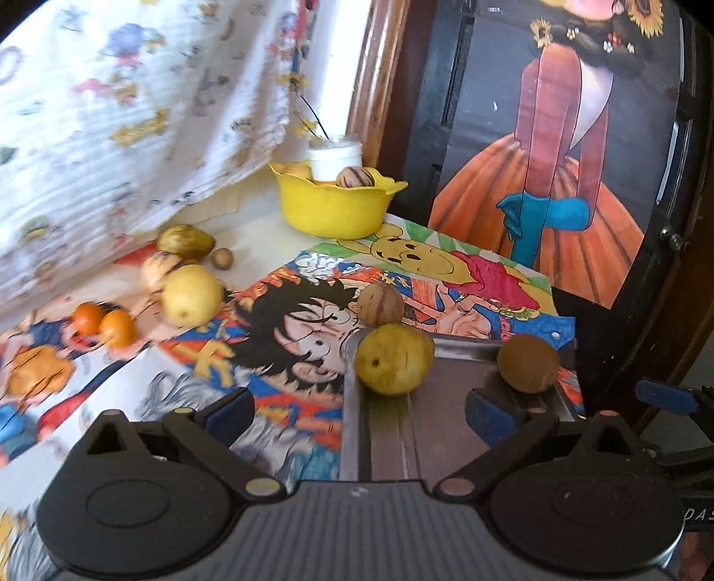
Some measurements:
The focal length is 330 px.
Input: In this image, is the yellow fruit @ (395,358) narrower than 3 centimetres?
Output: No
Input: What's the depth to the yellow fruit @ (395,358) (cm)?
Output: Around 22.7 centimetres
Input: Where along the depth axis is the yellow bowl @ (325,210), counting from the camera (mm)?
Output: Around 453 millimetres
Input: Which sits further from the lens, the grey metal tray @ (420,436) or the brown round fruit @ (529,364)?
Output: The brown round fruit
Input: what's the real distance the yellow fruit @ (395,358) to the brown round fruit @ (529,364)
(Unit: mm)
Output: Around 128 millimetres
